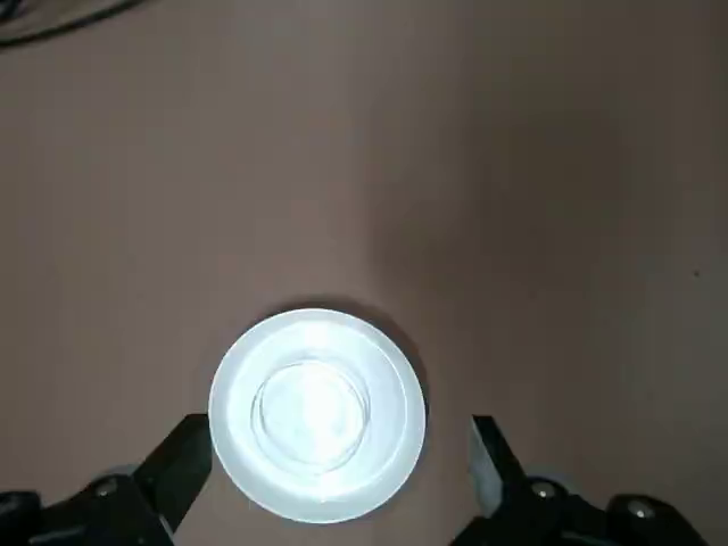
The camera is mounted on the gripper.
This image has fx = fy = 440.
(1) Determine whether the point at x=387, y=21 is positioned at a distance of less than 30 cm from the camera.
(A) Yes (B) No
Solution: B
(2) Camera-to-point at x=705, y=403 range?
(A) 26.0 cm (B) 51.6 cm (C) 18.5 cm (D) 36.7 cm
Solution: D
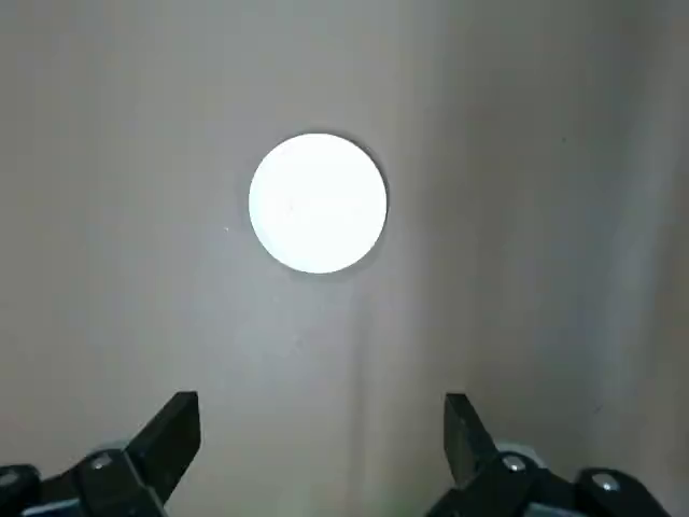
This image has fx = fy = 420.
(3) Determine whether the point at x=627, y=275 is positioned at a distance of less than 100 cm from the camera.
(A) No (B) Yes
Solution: B
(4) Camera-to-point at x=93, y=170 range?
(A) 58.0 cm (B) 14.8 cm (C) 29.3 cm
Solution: A
